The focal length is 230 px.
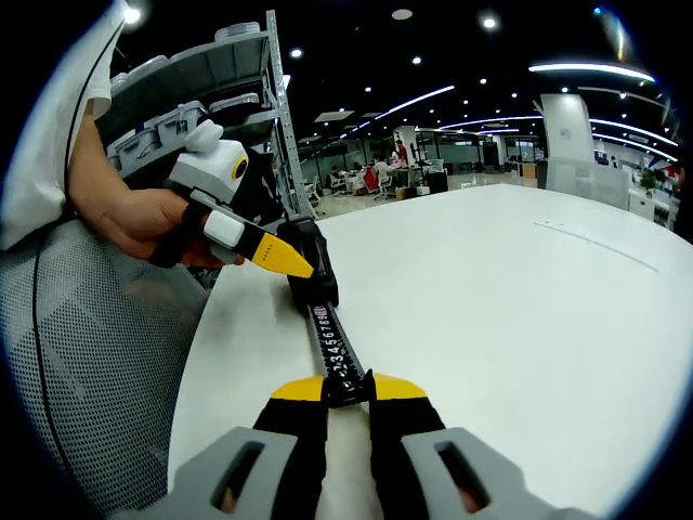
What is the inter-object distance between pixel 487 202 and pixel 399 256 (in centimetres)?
42.6

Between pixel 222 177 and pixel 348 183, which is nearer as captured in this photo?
pixel 222 177

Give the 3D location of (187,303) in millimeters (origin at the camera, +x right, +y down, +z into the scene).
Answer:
(-228, 49, 261)

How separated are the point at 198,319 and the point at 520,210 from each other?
26.59 inches

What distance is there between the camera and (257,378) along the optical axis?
153 millimetres

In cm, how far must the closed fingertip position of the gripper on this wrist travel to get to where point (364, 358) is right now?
3.5

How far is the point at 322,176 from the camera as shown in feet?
18.55

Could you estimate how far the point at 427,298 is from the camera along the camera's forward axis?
0.21 meters

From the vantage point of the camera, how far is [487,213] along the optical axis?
438 mm

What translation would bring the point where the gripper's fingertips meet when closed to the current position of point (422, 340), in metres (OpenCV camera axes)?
(0.051, -0.007, 0.037)

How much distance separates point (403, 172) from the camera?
4.60 meters

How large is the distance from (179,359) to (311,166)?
6104mm

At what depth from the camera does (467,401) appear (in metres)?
0.11

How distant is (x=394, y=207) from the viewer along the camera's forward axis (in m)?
0.63

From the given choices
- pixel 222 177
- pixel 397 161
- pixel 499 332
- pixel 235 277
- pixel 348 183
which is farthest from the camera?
pixel 348 183

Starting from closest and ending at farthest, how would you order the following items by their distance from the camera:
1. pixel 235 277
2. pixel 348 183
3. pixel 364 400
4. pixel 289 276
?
pixel 364 400 → pixel 289 276 → pixel 235 277 → pixel 348 183

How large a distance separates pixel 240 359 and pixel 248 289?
0.485 feet

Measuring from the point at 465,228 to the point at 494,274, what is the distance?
0.18 m

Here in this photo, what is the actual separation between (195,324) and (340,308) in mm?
207

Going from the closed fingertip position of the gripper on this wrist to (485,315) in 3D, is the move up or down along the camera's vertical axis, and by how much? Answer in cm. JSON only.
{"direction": "up", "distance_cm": 2.2}

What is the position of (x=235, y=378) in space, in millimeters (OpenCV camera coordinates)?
(-93, 89, 154)

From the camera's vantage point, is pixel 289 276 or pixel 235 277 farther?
pixel 235 277

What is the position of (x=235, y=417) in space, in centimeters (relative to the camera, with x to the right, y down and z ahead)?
(-7.9, 10.3, 11.9)

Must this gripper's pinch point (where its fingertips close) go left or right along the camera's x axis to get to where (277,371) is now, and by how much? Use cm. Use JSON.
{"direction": "left", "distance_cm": 6.0}

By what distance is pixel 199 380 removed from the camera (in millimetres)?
151

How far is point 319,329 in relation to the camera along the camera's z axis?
0.562 ft

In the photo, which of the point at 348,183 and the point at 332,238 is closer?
the point at 332,238
